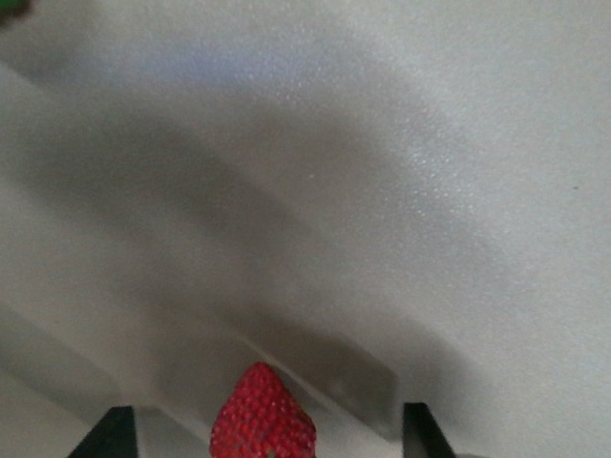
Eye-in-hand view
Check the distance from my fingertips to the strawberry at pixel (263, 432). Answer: ~37 mm
